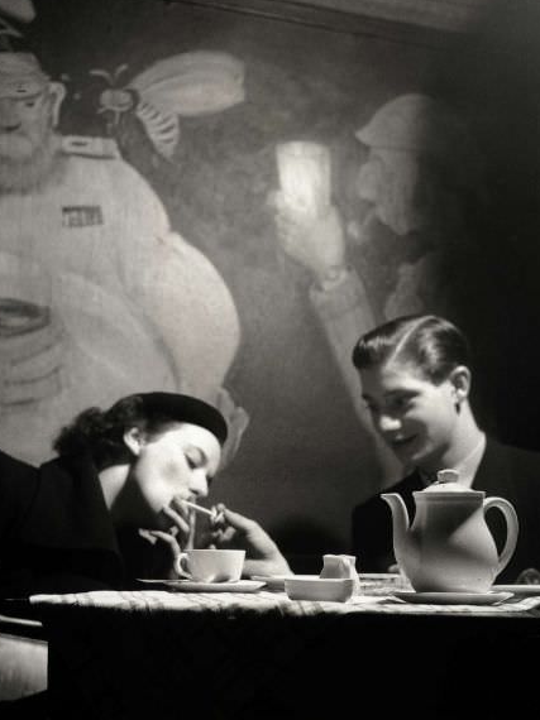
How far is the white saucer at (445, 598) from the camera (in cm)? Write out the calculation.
Endpoints: (396, 598), (512, 598)
Actual size ≈ 19.4 cm
Apparent size = 512 - 396 = 116 px
Focal length ≈ 1230 px
Distance = focal length · actual size / apparent size = 1230 · 19.4 / 116 = 205.7 cm
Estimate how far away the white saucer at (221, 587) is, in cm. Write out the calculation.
Endpoints: (166, 586), (265, 586)
Actual size ≈ 18.9 cm
Apparent size = 265 - 166 = 99 px
Distance = focal length · actual size / apparent size = 1230 · 18.9 / 99 = 234.8 cm
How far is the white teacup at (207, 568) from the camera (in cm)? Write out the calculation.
Endpoints: (176, 566), (244, 566)
Actual size ≈ 13.6 cm
Apparent size = 244 - 176 = 68 px
Distance = focal length · actual size / apparent size = 1230 · 13.6 / 68 = 246.0 cm
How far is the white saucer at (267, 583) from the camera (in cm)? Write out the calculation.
Endpoints: (252, 579), (285, 579)
Actual size ≈ 6.6 cm
Apparent size = 285 - 252 = 33 px
Distance = focal length · actual size / apparent size = 1230 · 6.6 / 33 = 246.0 cm
